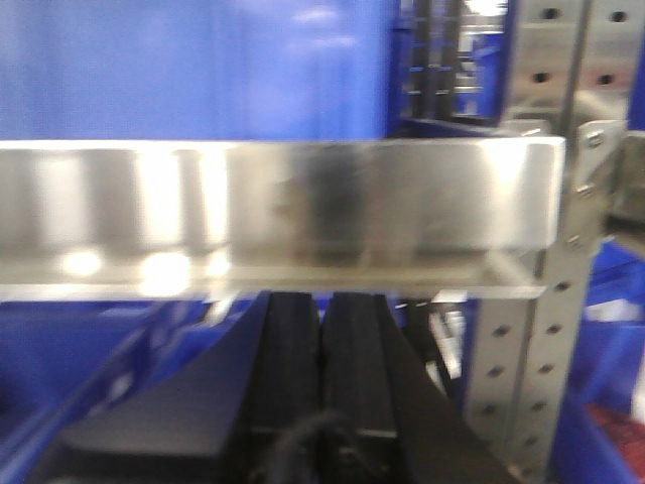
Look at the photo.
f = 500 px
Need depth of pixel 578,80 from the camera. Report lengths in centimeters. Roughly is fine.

41 cm

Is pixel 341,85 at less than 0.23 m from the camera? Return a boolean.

false

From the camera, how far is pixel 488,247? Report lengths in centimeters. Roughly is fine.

32 cm

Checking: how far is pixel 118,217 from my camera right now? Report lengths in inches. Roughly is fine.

12 in

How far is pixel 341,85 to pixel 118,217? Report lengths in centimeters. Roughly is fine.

16 cm

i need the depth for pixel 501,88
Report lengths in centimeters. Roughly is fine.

40 cm

